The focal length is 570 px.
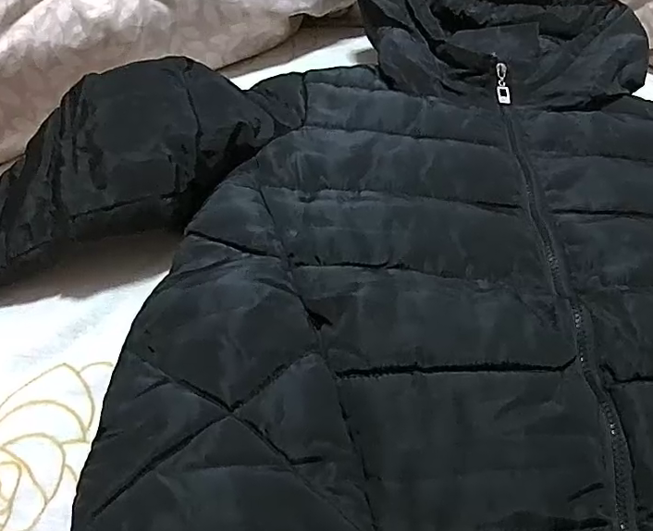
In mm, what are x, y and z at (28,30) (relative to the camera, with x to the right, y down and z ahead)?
(-279, -241, 456)

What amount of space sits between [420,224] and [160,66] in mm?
242

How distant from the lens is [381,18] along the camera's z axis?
546 mm

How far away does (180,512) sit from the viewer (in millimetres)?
205

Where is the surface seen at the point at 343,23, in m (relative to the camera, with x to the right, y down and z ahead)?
(0.014, -0.328, 0.715)

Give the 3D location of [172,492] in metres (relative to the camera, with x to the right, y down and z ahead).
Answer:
(-0.065, 0.089, 0.212)

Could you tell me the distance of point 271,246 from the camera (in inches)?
13.19

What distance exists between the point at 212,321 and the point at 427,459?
126mm

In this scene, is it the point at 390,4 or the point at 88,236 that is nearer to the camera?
the point at 88,236

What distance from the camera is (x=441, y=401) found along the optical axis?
0.255 meters

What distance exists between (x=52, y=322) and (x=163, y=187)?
11.4 cm

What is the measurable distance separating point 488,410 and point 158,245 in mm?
257

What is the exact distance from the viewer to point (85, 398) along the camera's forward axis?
11.86 inches

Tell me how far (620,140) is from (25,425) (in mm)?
489

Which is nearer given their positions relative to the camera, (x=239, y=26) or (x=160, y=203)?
(x=160, y=203)

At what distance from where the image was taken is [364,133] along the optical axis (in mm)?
427

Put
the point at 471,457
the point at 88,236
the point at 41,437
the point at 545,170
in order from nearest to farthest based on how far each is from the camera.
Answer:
the point at 471,457
the point at 41,437
the point at 88,236
the point at 545,170

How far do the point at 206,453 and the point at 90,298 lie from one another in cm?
18.4

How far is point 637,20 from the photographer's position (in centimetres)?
50.9

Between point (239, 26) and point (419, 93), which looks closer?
point (419, 93)

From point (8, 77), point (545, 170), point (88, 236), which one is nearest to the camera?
point (88, 236)

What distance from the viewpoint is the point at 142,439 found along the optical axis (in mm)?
234

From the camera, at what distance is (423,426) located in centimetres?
24.8
